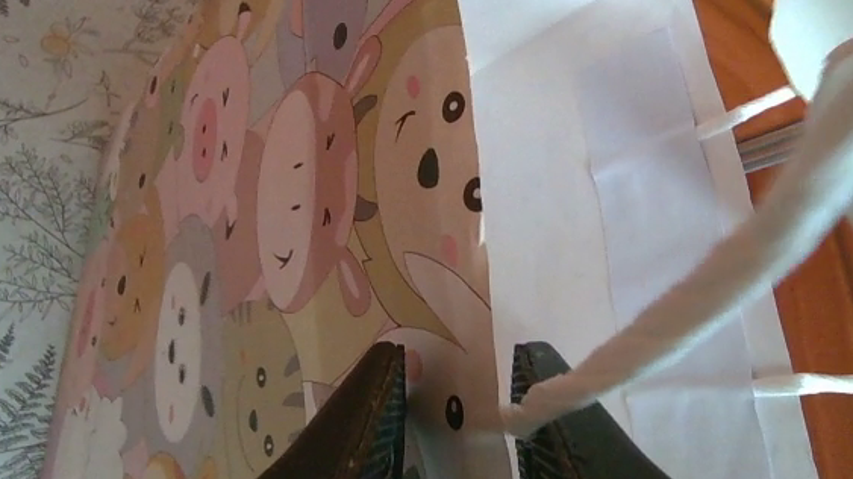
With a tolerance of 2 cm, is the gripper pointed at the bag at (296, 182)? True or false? false
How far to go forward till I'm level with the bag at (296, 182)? 5.3 cm
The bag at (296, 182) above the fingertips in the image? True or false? true
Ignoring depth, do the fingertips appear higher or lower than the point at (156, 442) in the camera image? higher
